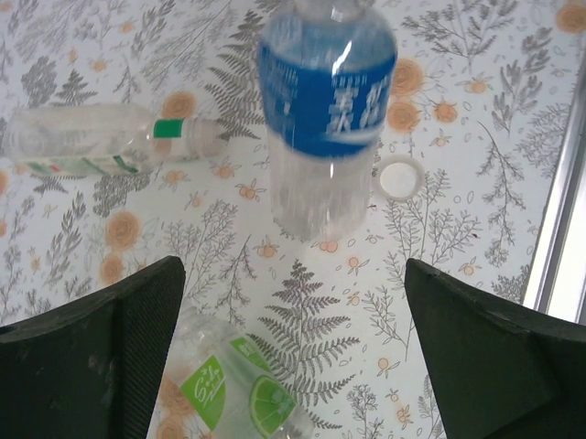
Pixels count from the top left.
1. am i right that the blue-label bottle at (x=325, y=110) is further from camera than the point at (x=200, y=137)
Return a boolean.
false
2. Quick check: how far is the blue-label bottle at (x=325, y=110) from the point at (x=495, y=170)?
23.3 cm
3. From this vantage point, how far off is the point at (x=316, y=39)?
14.3 cm
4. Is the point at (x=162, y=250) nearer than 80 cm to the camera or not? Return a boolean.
true
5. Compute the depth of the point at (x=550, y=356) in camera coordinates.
6.3 cm
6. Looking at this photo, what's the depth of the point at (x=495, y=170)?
31.5 cm
